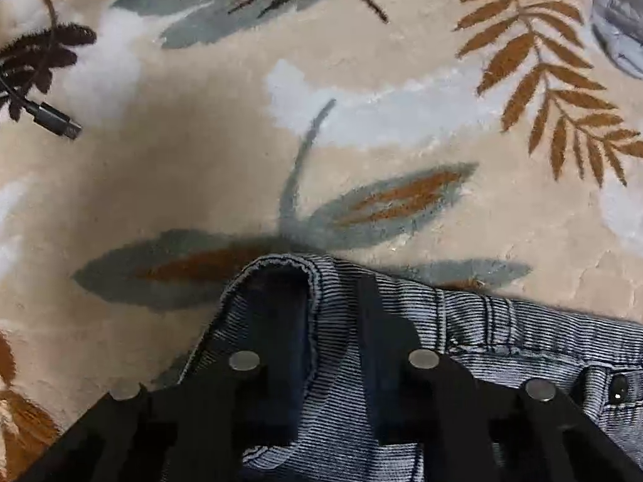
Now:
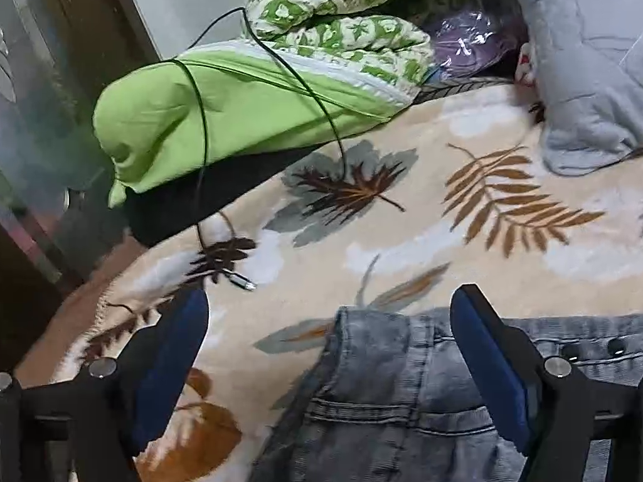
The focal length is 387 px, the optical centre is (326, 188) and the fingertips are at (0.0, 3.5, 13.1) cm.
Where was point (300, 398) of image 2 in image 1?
[164, 422]
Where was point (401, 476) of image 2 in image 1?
out of view
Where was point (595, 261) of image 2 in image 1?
out of view
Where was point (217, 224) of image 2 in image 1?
[26, 3]
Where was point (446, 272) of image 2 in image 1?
[468, 182]
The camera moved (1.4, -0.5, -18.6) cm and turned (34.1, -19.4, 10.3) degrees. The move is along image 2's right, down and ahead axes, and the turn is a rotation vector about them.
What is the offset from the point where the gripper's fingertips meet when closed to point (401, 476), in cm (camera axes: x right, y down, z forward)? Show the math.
In image 1: out of view, so can't triangulate
Depth: about 15.3 cm
Right of the camera: about 3.8 cm
Down from the camera: about 14.6 cm
Offset = (right, down, depth) - fingertips = (3.8, 14.6, 15.3) - (0.0, 3.5, 13.1) = (3.8, 11.1, 2.2) cm
Is that point where the fingertips would close? no
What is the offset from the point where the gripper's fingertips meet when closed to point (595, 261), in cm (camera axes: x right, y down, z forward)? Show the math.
In image 1: out of view, so can't triangulate
Depth: about 24.9 cm
Right of the camera: about 21.4 cm
Down from the camera: about 5.8 cm
Offset = (right, down, depth) - fingertips = (21.4, 5.8, 24.9) - (0.0, 3.5, 13.1) = (21.4, 2.3, 11.8) cm
Is that point where the fingertips would close? no
